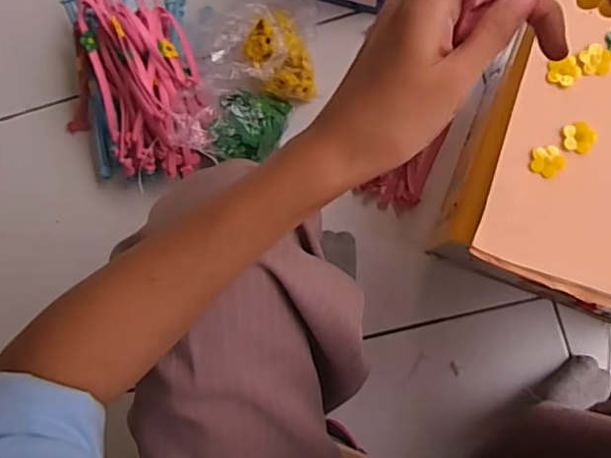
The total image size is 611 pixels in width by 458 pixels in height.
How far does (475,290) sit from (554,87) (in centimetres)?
28.6

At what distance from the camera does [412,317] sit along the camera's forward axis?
66.8 centimetres

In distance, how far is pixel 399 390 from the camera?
0.67 metres

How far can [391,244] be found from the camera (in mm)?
677

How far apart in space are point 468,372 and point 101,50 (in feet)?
1.84

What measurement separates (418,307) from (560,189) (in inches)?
10.61

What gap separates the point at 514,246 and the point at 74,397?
1.051ft

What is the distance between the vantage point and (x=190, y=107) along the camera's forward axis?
654 millimetres

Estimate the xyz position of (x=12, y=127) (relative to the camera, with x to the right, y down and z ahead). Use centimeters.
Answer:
(-39.8, -13.8, 73.6)

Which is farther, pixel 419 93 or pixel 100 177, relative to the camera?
pixel 100 177

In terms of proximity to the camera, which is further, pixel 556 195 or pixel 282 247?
pixel 556 195

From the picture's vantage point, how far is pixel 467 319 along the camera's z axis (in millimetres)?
663

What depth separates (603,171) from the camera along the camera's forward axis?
429mm

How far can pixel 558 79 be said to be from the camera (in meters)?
0.44

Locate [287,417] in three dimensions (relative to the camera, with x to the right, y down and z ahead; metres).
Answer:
(-0.012, 0.122, 0.366)

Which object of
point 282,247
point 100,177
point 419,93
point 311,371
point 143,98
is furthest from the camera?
point 100,177

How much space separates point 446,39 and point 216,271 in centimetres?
14.7

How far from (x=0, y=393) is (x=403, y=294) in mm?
489

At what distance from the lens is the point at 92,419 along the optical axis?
277mm

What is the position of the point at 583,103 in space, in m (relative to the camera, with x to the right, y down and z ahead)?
(0.213, -0.096, 0.437)

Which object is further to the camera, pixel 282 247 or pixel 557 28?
pixel 282 247

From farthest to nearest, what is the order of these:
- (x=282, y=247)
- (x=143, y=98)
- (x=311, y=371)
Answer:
(x=143, y=98) → (x=311, y=371) → (x=282, y=247)

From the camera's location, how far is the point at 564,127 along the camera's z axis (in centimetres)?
43.3
